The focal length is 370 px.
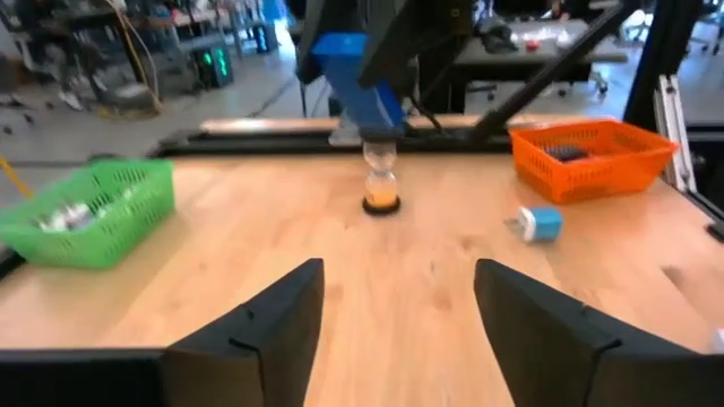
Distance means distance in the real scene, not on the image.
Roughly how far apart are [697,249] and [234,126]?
2.221 feet

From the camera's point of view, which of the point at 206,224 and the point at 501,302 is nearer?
the point at 501,302

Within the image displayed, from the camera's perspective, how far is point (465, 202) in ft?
1.409

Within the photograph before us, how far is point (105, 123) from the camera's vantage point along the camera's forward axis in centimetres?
336.7

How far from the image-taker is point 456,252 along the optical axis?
0.355m

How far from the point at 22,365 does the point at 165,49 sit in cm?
444.0

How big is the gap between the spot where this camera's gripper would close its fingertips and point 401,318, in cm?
19.5

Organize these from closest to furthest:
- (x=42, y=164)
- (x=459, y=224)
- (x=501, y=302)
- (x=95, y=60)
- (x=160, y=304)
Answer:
(x=501, y=302)
(x=160, y=304)
(x=459, y=224)
(x=42, y=164)
(x=95, y=60)

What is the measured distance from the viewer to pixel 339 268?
1.136ft

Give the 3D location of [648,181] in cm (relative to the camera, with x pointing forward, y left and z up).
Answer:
(41.7, -32.7, 3.0)

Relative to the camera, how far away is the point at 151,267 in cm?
36.6

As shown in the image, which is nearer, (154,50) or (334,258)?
(334,258)

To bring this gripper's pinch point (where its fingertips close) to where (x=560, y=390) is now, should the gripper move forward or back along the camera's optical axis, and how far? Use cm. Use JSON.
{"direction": "back", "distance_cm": 4.1}

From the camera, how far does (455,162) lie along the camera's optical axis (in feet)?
1.710

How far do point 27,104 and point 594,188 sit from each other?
4895 millimetres

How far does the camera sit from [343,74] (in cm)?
19.5

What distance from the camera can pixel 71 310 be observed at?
1.053ft

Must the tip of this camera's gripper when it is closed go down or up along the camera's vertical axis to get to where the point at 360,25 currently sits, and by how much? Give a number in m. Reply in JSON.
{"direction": "up", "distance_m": 0.139}

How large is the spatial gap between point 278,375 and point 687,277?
1.238 feet

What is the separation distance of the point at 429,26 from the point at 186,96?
431.0 centimetres

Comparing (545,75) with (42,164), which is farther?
(42,164)

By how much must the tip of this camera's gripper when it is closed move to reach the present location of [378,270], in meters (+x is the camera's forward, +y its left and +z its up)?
(0.232, -0.002, -0.040)

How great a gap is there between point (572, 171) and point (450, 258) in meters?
0.167

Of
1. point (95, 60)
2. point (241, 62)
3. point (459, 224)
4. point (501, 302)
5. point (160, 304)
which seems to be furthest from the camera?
point (241, 62)

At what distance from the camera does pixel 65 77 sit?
3567 millimetres

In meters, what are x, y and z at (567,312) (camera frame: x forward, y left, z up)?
(0.071, -0.040, -0.021)

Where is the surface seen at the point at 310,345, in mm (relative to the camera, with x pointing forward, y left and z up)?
(90, 13, -34)
